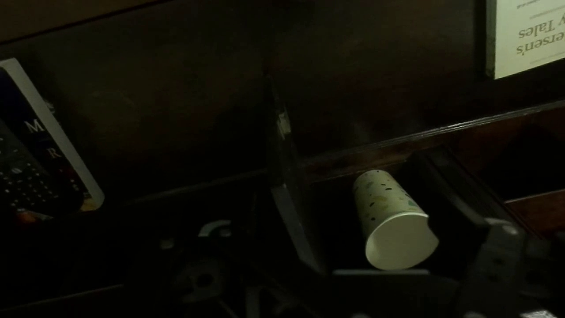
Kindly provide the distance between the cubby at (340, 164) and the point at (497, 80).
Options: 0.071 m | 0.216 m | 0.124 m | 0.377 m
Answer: 0.216 m
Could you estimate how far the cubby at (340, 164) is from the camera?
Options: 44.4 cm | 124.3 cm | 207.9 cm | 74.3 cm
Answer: 44.4 cm
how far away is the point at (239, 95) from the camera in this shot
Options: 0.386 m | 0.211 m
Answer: 0.386 m
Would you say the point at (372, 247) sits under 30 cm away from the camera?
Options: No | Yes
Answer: No
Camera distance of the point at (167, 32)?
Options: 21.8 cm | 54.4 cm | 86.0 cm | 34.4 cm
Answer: 34.4 cm
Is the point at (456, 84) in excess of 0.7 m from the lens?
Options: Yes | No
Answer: No
